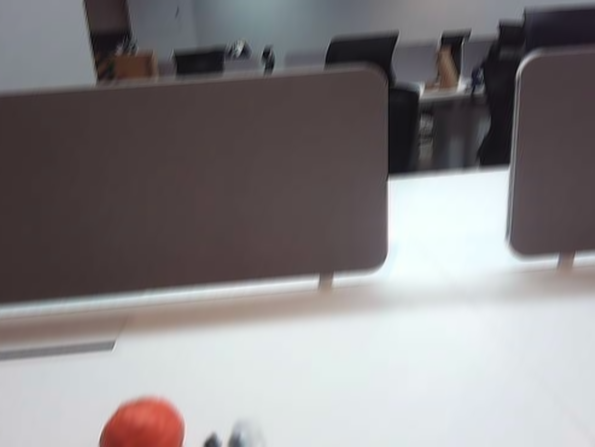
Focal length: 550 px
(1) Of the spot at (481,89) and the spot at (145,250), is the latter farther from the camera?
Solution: No
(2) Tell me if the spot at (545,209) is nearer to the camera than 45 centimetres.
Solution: No
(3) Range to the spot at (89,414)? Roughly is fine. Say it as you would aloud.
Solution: Sixty-one centimetres
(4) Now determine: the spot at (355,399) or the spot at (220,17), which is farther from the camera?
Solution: The spot at (220,17)
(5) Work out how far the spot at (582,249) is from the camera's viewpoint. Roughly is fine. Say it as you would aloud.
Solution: Ninety-three centimetres
